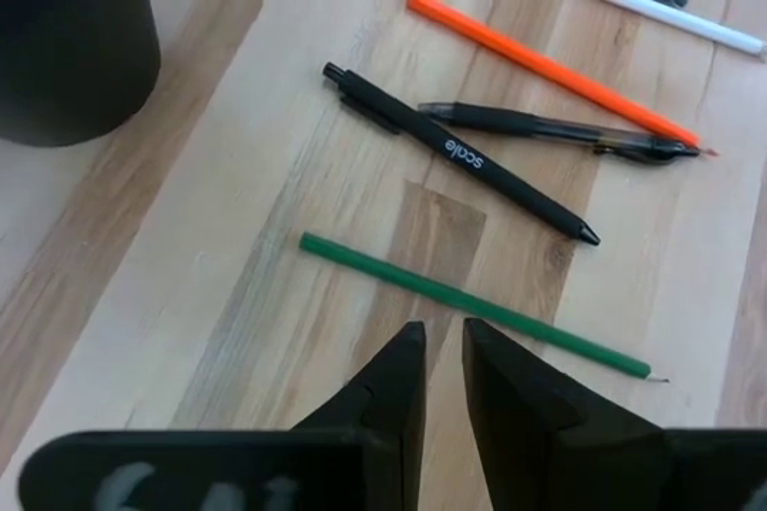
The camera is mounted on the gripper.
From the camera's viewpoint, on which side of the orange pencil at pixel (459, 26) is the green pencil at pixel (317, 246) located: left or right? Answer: Left.
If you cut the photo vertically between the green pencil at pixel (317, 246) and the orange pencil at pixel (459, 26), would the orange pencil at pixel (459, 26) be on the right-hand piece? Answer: Yes.
